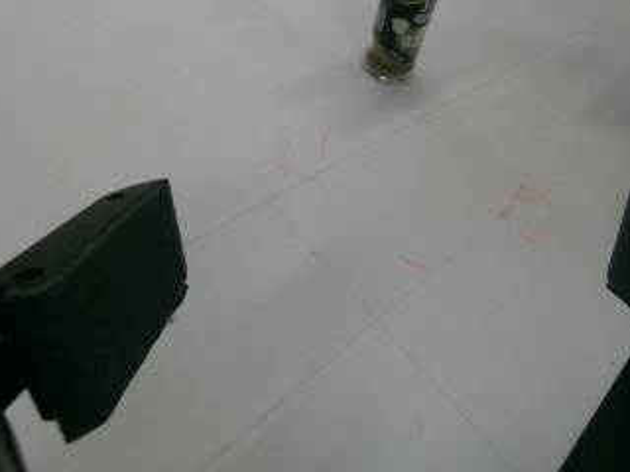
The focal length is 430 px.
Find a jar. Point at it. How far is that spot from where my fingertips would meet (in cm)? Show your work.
Where the fingertips would meet: pixel (389, 217), depth ≈ 10.8 cm
Jar: pixel (400, 36), depth ≈ 29.4 cm
Ahead = object depth − fingertip depth = 29.4 − 10.8 = 18.6 cm
Right of the fingertips ≈ 1.6 cm
Down from the fingertips ≈ -13.4 cm
Distance = √(ahead² + right² + down²) = √(18.6² + 1.6² + (-13.4)²) = 23.0 cm
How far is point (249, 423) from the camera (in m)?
0.18
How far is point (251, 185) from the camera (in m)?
0.25
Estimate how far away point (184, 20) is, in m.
0.31
